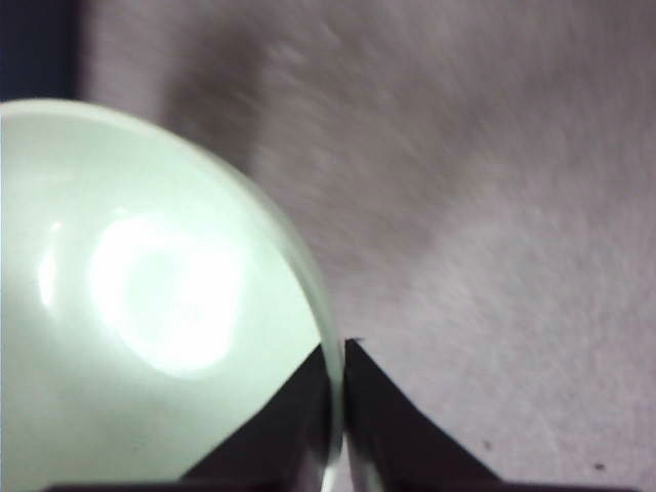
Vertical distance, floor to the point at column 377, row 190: 0.0 cm.
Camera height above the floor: 20.8 cm.
